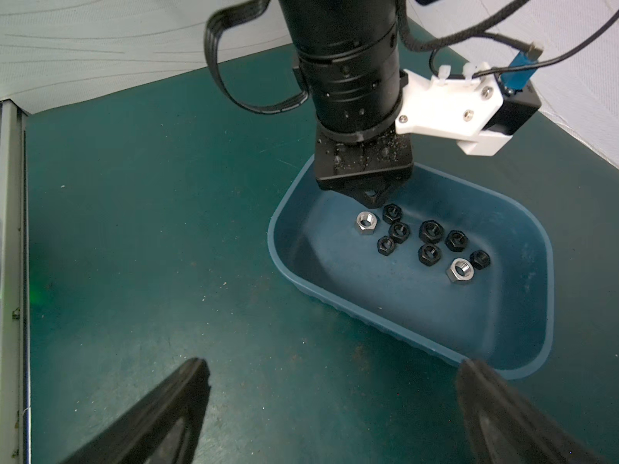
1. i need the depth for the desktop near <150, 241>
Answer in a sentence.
It's roughly 31.3 cm from the lens.
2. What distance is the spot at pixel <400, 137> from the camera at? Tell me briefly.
17.8 cm or so.
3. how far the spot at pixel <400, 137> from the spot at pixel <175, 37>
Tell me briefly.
Around 45.2 cm, point to point.
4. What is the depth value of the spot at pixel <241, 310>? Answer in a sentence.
The depth is 27.3 cm.
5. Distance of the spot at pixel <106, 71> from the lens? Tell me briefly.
43.3 cm.
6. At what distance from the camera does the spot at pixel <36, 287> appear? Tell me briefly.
About 28.7 cm from the camera.
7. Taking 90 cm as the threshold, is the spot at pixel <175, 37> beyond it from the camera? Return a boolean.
false
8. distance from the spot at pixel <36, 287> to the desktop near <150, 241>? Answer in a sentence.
I'd say 10.9 cm.
